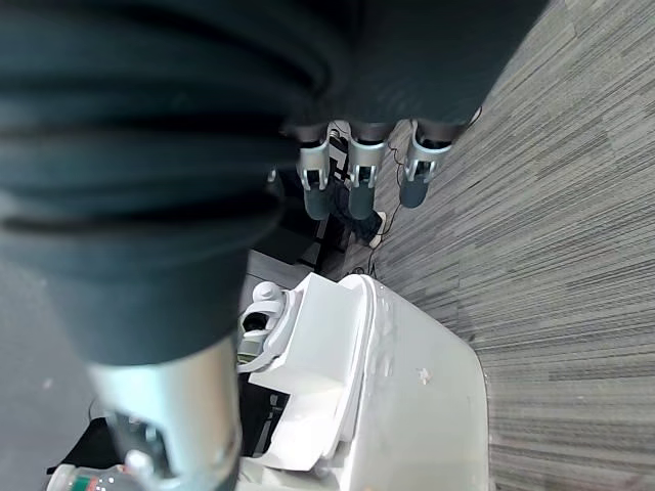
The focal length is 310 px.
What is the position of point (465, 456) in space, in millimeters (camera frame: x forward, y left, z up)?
(703, -333, -455)

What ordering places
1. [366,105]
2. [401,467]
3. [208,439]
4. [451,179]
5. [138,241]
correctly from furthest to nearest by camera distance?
[451,179] → [401,467] → [208,439] → [366,105] → [138,241]

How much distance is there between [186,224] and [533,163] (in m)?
1.158

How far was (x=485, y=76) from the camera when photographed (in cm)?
7.4

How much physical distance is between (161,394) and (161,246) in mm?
42

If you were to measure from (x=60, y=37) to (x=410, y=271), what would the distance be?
1.320m

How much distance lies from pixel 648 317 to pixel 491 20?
32.33 inches

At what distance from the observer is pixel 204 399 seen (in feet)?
0.307

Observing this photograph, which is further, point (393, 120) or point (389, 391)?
point (389, 391)

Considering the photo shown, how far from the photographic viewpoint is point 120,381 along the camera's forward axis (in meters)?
0.081

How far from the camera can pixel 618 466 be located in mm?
548

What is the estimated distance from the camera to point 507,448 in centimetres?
72.3

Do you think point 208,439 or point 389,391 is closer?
point 208,439

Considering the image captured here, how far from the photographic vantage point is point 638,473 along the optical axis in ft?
1.704

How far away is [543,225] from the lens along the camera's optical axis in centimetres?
85.0

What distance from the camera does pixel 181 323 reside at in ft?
0.233

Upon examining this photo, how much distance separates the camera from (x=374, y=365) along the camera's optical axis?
679 millimetres

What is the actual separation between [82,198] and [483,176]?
4.170 ft

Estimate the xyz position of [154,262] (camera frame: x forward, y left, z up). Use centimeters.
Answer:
(6.2, 3.3, -0.1)

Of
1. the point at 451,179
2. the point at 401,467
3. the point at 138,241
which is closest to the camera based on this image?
the point at 138,241

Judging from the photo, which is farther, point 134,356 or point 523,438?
point 523,438

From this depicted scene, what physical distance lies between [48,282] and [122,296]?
1.4cm

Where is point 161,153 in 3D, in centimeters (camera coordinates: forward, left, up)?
(5.5, 2.8, 1.9)
